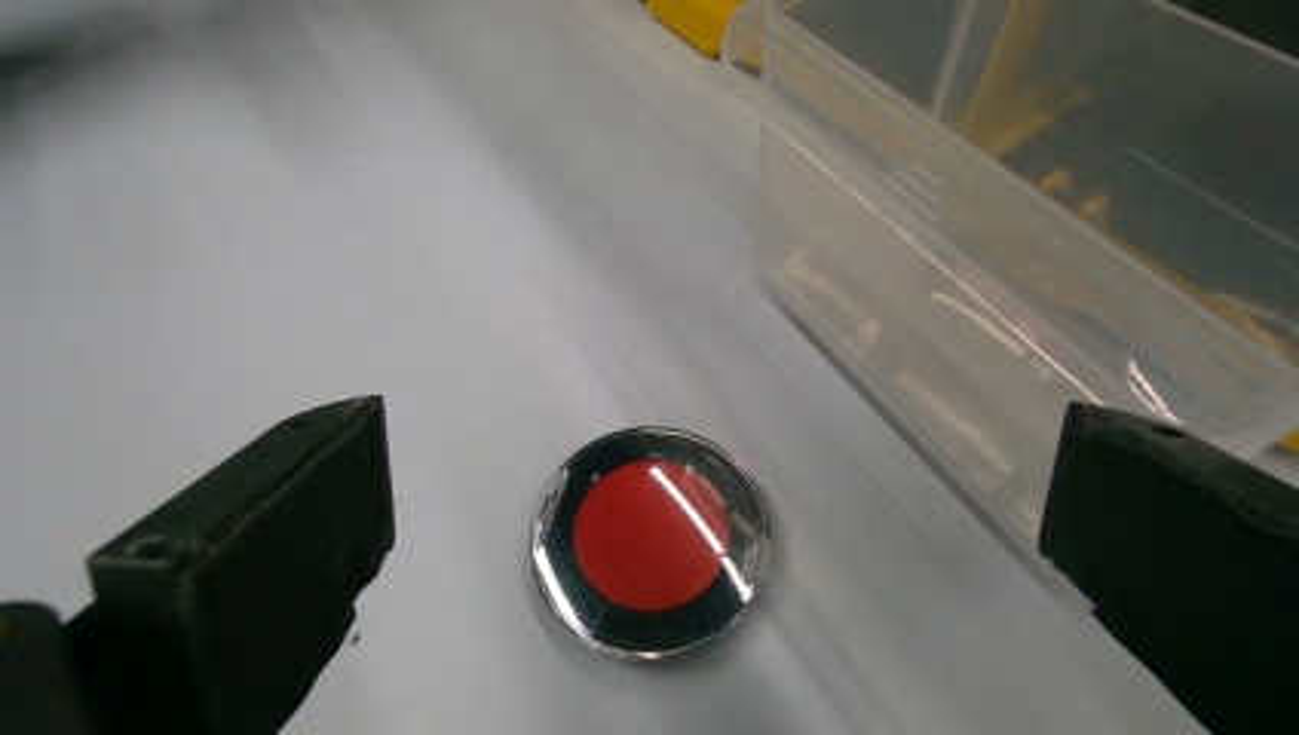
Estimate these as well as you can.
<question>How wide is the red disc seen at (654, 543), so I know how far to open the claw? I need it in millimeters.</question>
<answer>about 40 mm</answer>
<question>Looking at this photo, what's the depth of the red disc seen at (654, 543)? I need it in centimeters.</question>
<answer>about 17.3 cm</answer>
